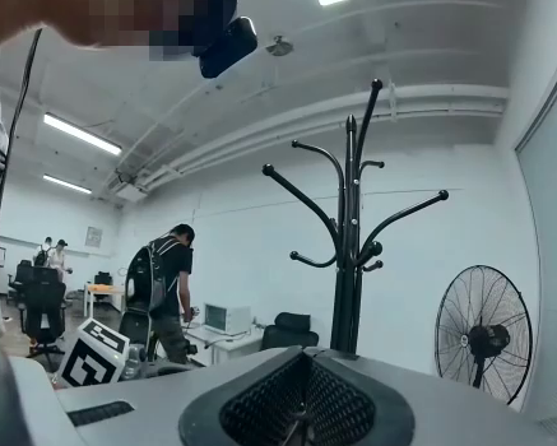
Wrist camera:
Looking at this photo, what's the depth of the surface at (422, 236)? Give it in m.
1.306

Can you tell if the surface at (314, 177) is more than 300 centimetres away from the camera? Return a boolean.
False

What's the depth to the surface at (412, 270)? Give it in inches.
49.7

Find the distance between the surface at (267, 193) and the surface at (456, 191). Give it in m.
1.961

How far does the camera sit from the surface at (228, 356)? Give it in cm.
128.5

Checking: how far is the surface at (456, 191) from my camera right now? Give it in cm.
124.6

